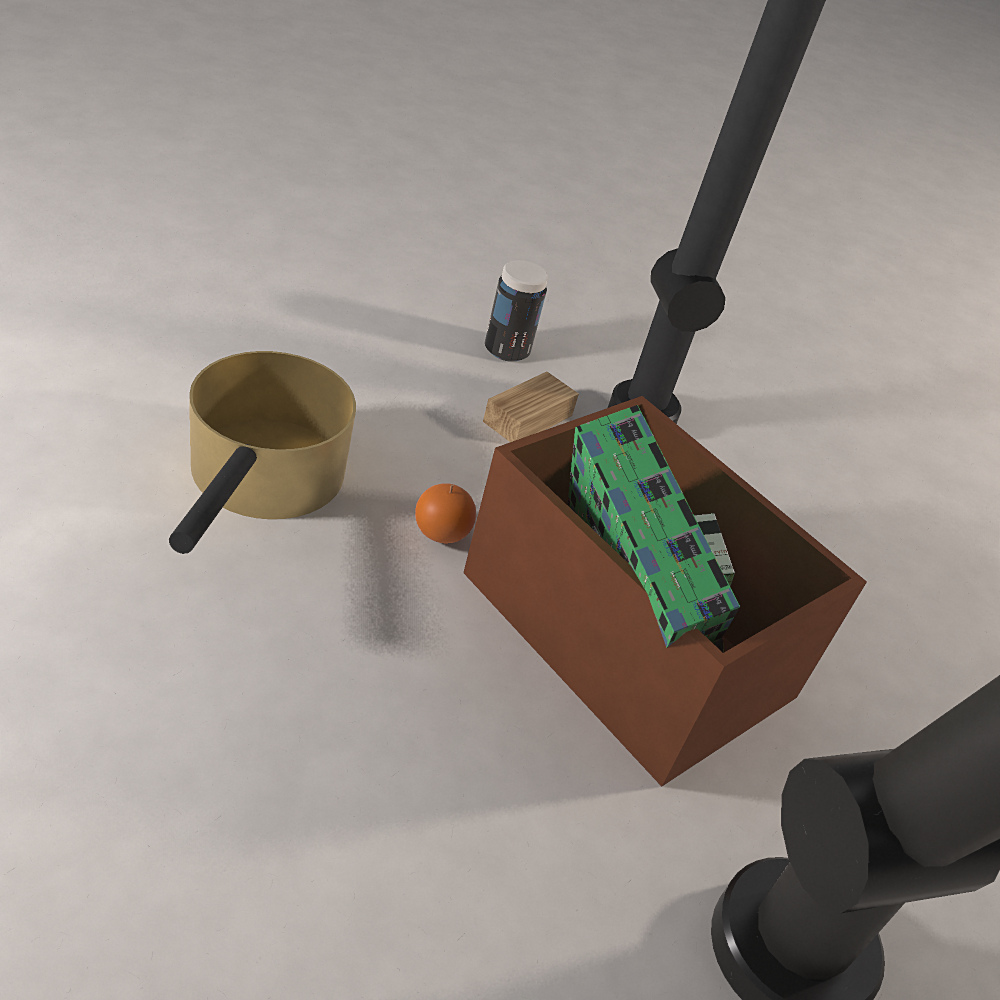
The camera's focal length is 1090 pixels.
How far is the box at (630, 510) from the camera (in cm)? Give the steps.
True span: about 20.4 cm
Opposite edges: (586, 423), (691, 629)
Span in pixels = sqrt((691 - 586)^2 + (629 - 423)^2) = 231 px
Depth = focal length * true span / span in pixels = 1090 * 20.4 / 231 = 96.3 cm
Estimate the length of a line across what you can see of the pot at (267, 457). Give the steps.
True span: about 15.9 cm
Opposite edges: (190, 447), (345, 468)
Span in pixels = sqrt((345 - 190)^2 + (468 - 447)^2) = 156 px
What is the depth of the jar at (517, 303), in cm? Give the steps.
True span: about 12.8 cm
Opposite edges: (503, 359), (528, 262)
Span in pixels = sqrt((528 - 503)^2 + (359 - 262)^2) = 100 px
Depth = focal length * true span / span in pixels = 1090 * 12.8 / 100 = 139.5 cm
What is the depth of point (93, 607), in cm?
100.4
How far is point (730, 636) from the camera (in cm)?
112.8
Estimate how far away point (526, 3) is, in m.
2.587
